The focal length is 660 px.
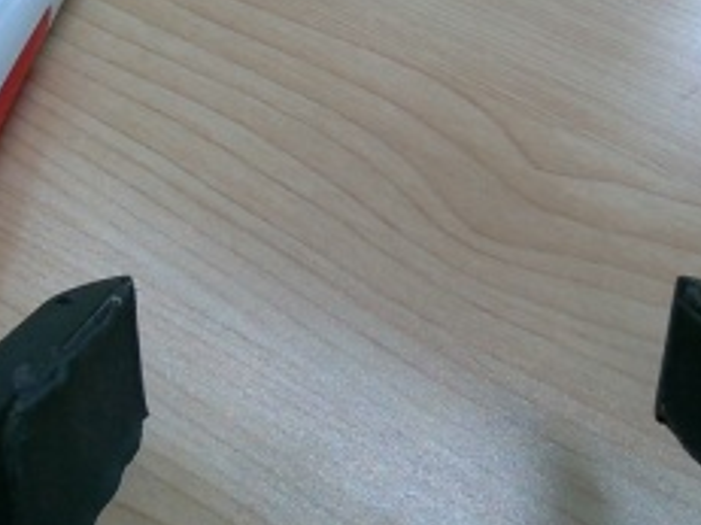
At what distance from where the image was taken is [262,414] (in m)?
0.12

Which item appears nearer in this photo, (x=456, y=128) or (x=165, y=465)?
(x=165, y=465)

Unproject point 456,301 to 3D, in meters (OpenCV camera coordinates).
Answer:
(0.022, 0.008, 0.137)

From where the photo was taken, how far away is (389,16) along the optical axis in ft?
0.61

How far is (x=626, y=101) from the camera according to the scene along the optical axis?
170 mm

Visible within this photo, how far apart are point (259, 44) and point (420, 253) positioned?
78 mm

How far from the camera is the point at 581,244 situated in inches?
5.74

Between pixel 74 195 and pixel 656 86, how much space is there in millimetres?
148

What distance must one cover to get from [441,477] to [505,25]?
12.7cm

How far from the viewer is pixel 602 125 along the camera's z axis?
16.5cm

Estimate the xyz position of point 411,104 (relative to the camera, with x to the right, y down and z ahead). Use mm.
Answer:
(15, -40, 168)

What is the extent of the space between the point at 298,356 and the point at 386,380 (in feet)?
0.06

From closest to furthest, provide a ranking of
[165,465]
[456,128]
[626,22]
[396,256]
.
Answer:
1. [165,465]
2. [396,256]
3. [456,128]
4. [626,22]

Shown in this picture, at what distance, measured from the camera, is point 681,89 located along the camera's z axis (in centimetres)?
17.3

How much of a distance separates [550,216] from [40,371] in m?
0.12

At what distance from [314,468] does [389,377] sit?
2.3 centimetres

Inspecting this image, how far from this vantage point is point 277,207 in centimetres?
14.9

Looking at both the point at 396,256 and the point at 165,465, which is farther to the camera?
the point at 396,256

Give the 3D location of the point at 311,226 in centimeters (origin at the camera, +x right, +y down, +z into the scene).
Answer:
(-0.9, -0.8, 14.7)

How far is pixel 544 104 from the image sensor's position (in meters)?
0.17

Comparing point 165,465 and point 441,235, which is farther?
point 441,235

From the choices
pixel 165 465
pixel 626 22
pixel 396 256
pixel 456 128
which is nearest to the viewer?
pixel 165 465

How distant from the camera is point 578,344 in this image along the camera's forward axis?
133 millimetres
